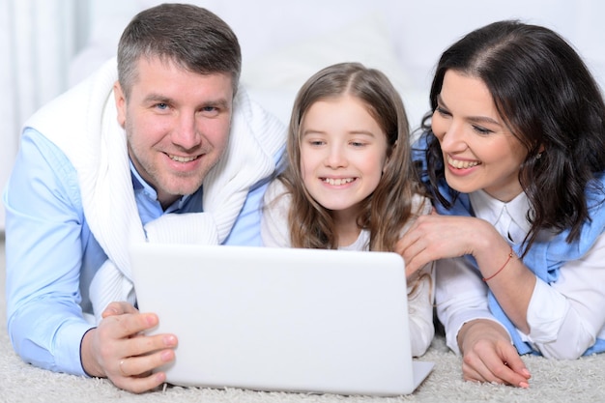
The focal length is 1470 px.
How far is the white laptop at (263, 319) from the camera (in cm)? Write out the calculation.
Edges: (139, 310), (408, 321)
Real size ≈ 29.1 cm
Size in pixels = √((408 - 139)² + (321 - 310)²) = 269 px
Distance = focal length · real size / size in pixels = 1470 · 29.1 / 269 = 159.0 cm
